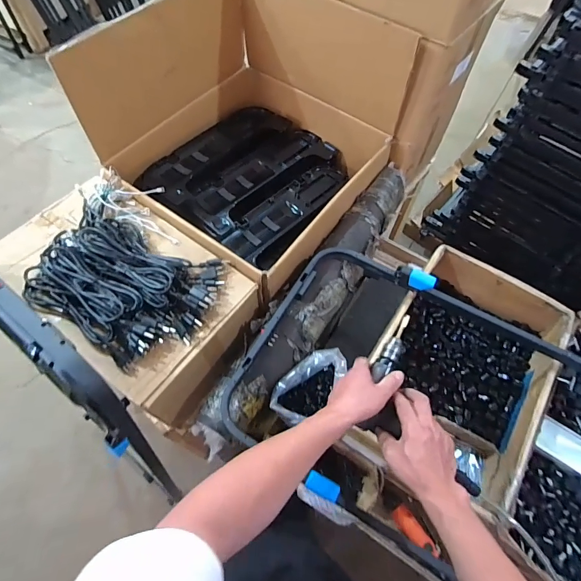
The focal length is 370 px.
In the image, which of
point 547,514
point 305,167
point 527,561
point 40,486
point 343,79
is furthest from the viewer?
point 40,486

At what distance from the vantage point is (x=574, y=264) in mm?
1585

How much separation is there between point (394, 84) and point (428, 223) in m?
1.137

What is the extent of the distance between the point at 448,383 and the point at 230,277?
595 millimetres

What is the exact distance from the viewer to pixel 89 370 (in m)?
0.611

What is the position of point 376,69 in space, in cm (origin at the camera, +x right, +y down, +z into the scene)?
(21.1, -54.3, 92.4)

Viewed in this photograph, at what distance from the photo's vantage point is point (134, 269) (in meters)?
0.792

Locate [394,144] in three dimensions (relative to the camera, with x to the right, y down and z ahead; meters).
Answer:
(0.297, -0.416, 1.069)

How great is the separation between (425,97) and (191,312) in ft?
2.552

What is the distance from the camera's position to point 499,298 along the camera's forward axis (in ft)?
3.214

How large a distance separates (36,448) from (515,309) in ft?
6.205

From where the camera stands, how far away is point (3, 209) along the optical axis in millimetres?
2075

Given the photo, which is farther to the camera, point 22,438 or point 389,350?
point 22,438

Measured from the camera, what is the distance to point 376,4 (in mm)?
833

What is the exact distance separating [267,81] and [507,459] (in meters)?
1.266

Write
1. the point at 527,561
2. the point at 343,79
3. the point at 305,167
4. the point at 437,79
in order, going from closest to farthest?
the point at 527,561, the point at 437,79, the point at 343,79, the point at 305,167

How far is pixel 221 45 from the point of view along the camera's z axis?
3.405ft

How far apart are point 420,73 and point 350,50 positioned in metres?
0.187

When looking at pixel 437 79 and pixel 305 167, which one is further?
pixel 305 167

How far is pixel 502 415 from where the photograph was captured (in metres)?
0.864

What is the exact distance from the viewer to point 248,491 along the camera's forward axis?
46.5 centimetres

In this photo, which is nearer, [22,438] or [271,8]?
[271,8]

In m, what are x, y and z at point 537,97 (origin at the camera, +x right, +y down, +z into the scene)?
(0.873, -0.679, 1.329)
